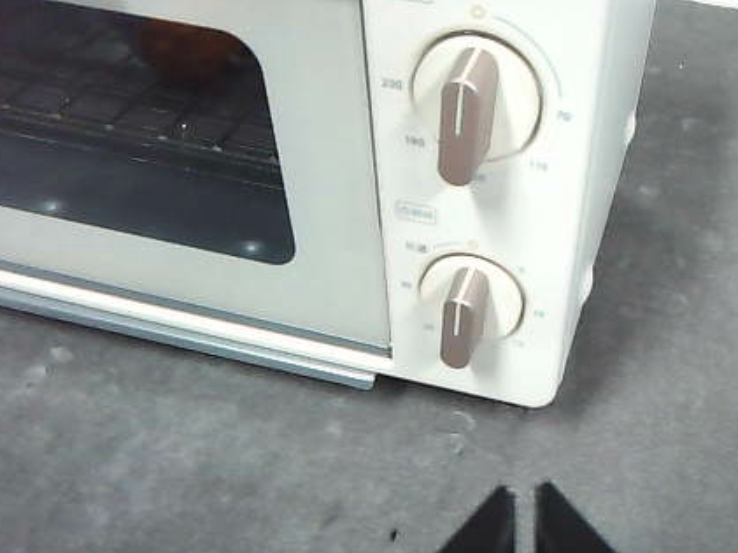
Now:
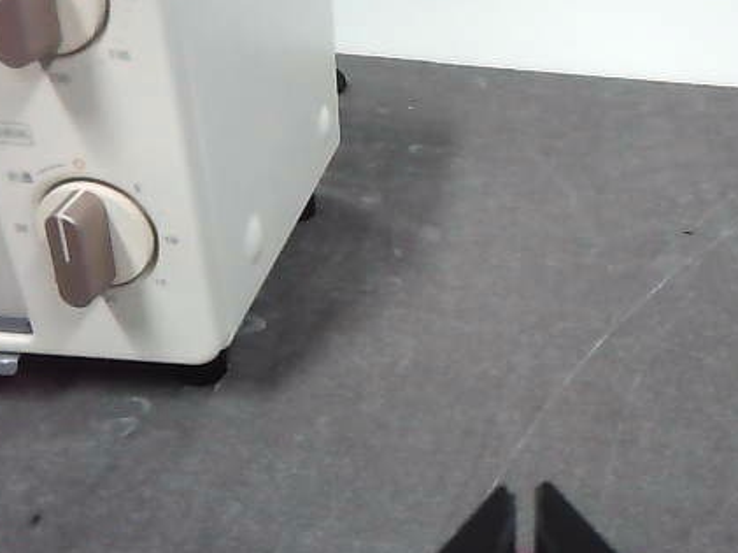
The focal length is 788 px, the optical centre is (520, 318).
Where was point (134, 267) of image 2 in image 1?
[499, 330]
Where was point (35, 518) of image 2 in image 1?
[393, 534]
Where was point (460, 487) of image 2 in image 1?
out of view
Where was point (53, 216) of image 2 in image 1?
[453, 300]
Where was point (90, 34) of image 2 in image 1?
[517, 146]
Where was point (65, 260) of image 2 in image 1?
[454, 333]
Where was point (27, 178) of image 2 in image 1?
[422, 249]
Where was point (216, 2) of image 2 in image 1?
[613, 88]
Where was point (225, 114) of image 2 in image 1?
[596, 190]
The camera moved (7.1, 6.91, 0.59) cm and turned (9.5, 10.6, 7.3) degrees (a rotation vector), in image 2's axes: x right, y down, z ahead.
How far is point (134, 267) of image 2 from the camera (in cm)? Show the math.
Match in image 1: (499, 330)
Lens distortion: small
With the camera's turn undone = (499, 330) rotated by (-9.5, -10.6, -7.3) degrees = (359, 476)
Parallax in x = 359 − 134 = 225 px
Pixels from centre = 359 − 520 = -161 px
Depth = (focal length × move right − pixels from centre × move ahead) / parallax = (788 × 7.1 − (-161) × 0.59) / 225 = (5594.8 − (-94.99)) / 225 = 5689.79 / 225 = 25.3 cm
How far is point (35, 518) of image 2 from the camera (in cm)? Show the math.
Match in image 1: (393, 534)
Lens distortion: small
With the camera's turn undone = (393, 534) rotated by (-9.5, -10.6, -7.3) degrees = (265, 723)
Parallax in x = 265 − 35 = 230 px
Pixels from centre = 265 − 520 = -255 px
Depth = (focal length × move right − pixels from centre × move ahead) / parallax = (788 × 7.1 − (-255) × 0.59) / 230 = (5594.8 − (-150.45)) / 230 = 5745.25 / 230 = 25.0 cm
